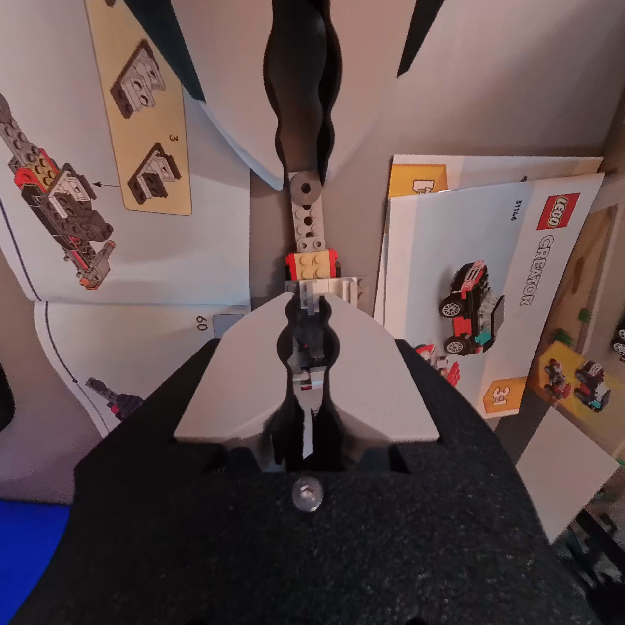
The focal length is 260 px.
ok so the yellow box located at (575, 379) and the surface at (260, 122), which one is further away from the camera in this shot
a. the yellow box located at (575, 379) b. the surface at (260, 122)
a
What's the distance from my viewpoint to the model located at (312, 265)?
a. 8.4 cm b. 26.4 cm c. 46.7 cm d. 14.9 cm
d
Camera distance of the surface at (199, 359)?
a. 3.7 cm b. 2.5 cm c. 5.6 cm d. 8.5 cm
d
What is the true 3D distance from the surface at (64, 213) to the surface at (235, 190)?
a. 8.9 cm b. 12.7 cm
a
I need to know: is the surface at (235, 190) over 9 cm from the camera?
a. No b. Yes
b
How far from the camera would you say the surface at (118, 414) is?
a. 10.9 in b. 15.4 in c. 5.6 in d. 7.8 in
d
